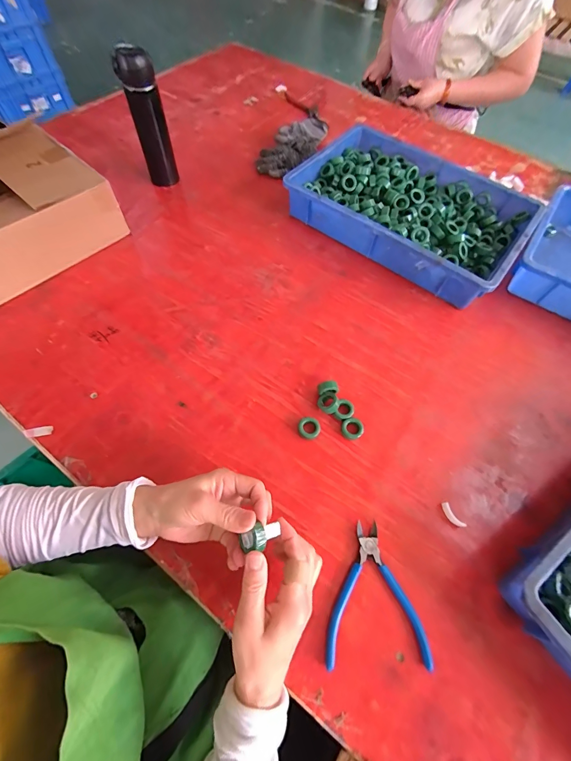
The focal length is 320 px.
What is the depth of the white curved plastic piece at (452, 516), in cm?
42.3
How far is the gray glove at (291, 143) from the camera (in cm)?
80.1
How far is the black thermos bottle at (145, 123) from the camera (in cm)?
64.4
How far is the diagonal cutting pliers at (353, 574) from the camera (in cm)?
37.8
